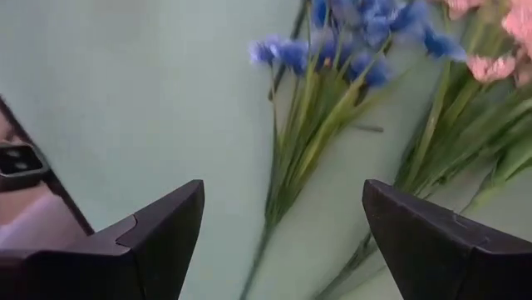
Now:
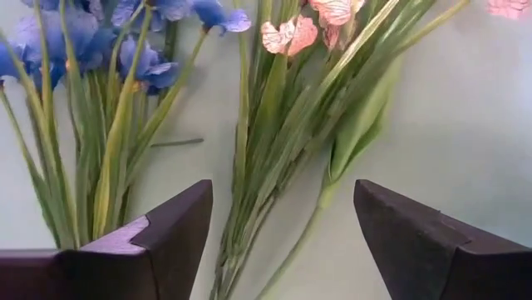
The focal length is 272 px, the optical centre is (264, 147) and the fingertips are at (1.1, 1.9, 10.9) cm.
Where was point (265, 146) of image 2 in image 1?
[448, 142]
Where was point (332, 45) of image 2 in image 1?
[522, 80]
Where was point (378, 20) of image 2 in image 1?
out of view
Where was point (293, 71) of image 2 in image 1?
[482, 93]
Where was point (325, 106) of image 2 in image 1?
[509, 125]
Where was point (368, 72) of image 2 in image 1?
out of view
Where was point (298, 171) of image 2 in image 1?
[467, 168]
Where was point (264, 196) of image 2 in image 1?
[431, 180]
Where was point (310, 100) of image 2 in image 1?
[497, 118]
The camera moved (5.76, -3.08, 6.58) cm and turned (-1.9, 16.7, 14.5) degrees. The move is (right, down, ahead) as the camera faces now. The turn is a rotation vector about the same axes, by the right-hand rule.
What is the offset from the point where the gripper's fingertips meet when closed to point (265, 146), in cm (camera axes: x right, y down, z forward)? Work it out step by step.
Match in image 1: (448, 142)
Lens distortion: small
Without the rotation = (448, 142) rotated by (1.9, -16.7, -14.5) degrees = (343, 103)
Shift in x = 343 − 265 = 78 px
Pixels from centre = 343 − 264 = 79 px
Depth = (focal length × move right − pixels from centre × move ahead) / shift = (272 × 5.76 − 79 × 6.58) / 78 = (1566.72 − 519.82) / 78 = 1046.9 / 78 = 13.4 cm
Right of the camera = (x − centre x) × depth / focal length = (265 − 264) × 13.4 / 272 = 0.0 cm
Down from the camera = (y − centre y) × depth / focal length = (146 − 147) × 13.4 / 272 = 0.0 cm
From the fingertips = (right, down, depth) − fingertips = (0.0, 0.0, 13.4) − (1.1, 1.9, 10.9) = (-1.1, -1.9, 2.5) cm
If I closed now, would that point be between the fingertips? no
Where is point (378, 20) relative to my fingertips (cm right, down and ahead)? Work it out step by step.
Match in image 1: out of view, so can't triangulate
Estimated depth ≈ 12.7 cm
Right of the camera = (x − centre x) × depth / focal length = (378 − 264) × 12.7 / 272 = 5.3 cm
Down from the camera = (y − centre y) × depth / focal length = (20 − 147) × 12.7 / 272 = -5.9 cm
From the fingertips = (right, down, depth) − fingertips = (5.3, -5.9, 12.7) − (1.1, 1.9, 10.9) = (4.2, -7.8, 1.8) cm
If I closed now, would that point be between the fingertips? no
